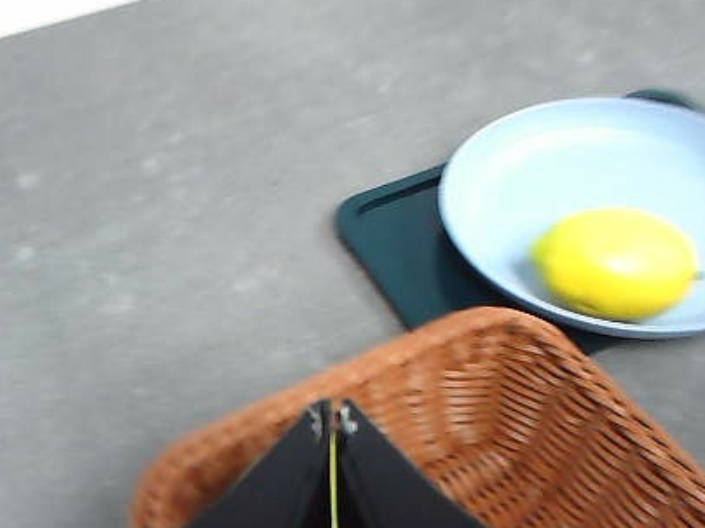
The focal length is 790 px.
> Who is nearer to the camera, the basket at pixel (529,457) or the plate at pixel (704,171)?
basket
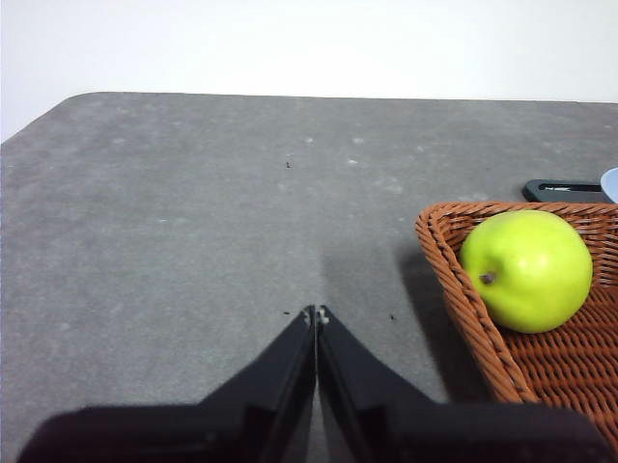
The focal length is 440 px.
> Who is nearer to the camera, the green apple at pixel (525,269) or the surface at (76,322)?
green apple at pixel (525,269)
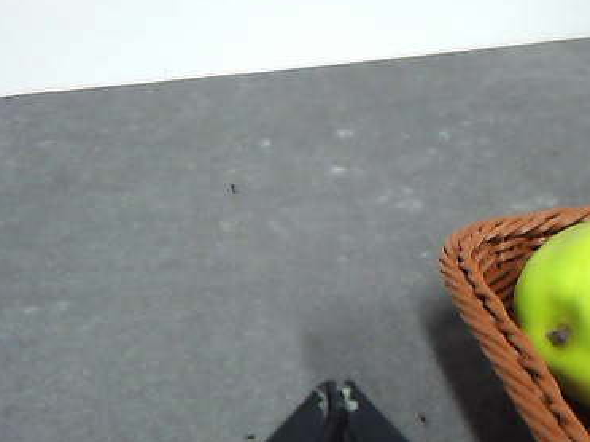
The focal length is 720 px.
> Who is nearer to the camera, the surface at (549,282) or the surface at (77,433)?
surface at (549,282)
